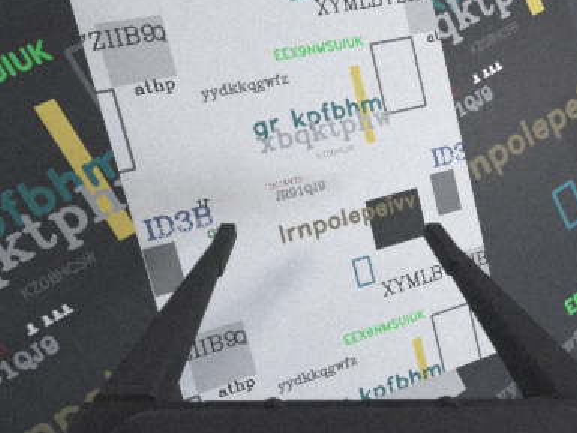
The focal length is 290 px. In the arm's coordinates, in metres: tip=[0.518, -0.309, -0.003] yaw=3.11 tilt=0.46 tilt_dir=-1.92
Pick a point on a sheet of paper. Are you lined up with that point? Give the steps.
Sheet of paper: pixel (289, 150)
Spot straight below the gripper: (312, 219)
Error right in the image ≈ -0.013 m
Error up in the image ≈ 0.043 m
Image right, in the arm's axes = (cos(yaw), sin(yaw)) = (cos(3.11), sin(3.11)) = (-1.000, 0.032)
Image up, in the arm's axes = (-sin(yaw), cos(yaw)) = (-0.032, -1.000)
Move = error right × image right + error up × image up = -0.013 × (-1.000, 0.032) + 0.043 × (-0.032, -1.000) = (0.012, -0.043) m
Goal = tip + move = (0.518, -0.309) + (0.012, -0.043) = (0.530, -0.352) m
Distance to move = √(0.012² + (-0.043)²) = 0.045 m
Lined up (within 0.02 m)? 0.045 ≥ 0.02, so no
